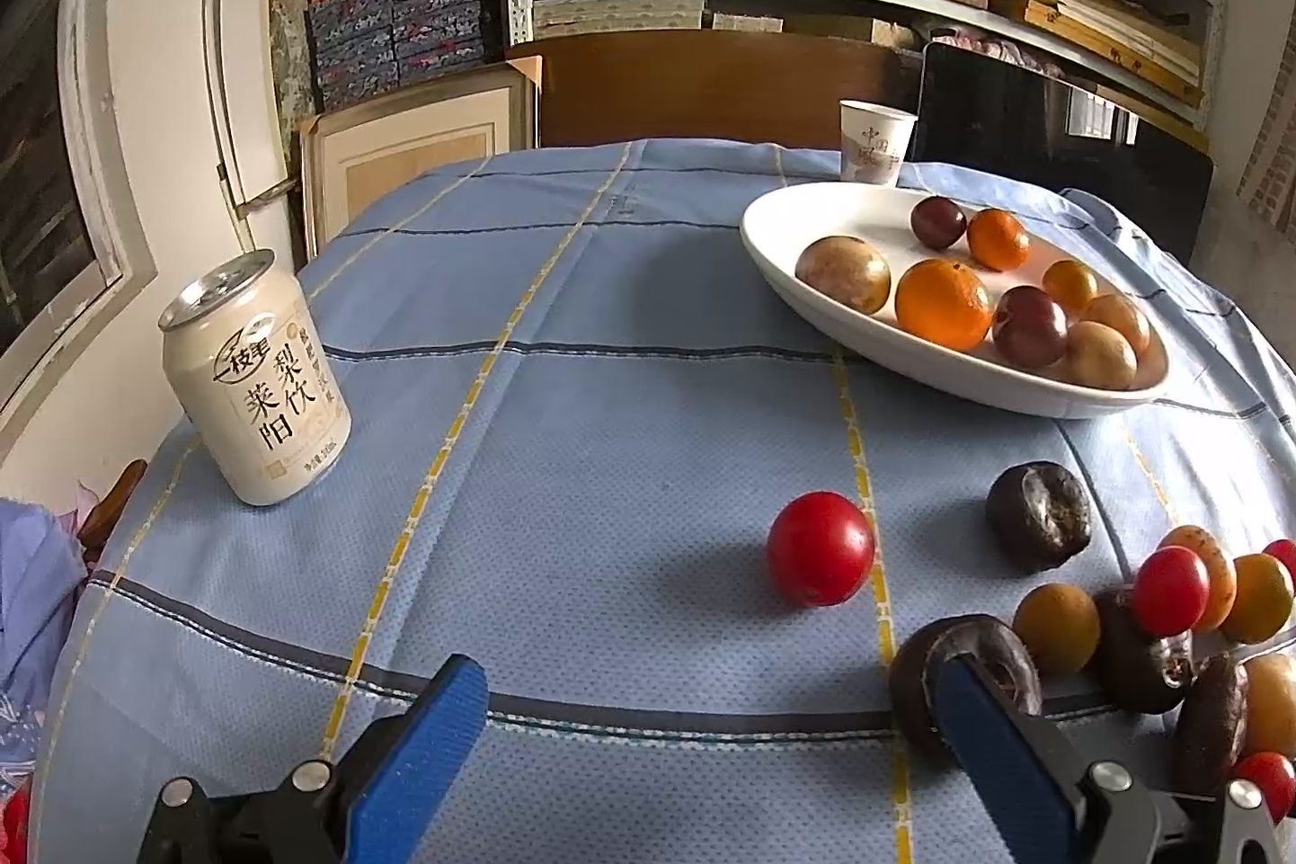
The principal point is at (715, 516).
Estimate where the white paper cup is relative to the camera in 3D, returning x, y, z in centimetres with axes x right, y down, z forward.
[14.1, -33.3, 39.4]
